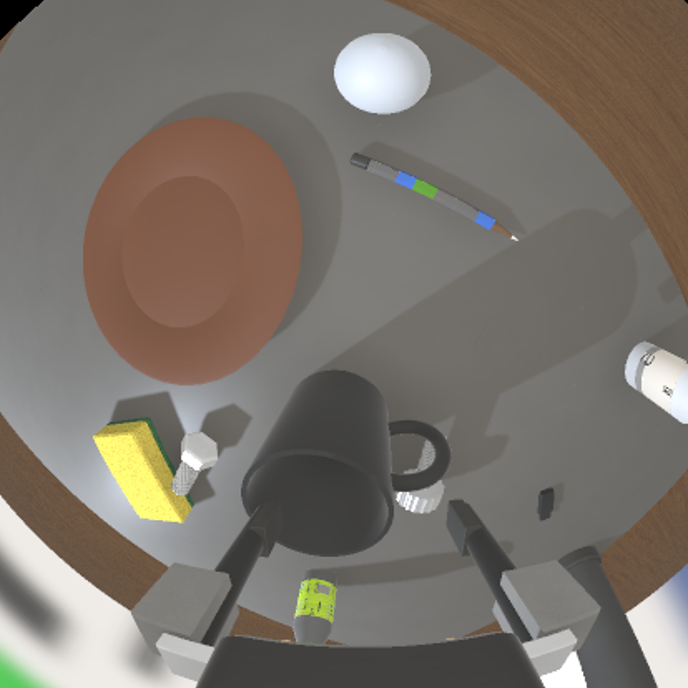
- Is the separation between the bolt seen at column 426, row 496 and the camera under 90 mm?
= nope
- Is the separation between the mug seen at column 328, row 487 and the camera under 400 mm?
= yep
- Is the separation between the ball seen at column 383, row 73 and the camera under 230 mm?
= yep
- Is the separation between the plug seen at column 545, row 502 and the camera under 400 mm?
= yep
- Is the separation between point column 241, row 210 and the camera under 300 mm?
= yep
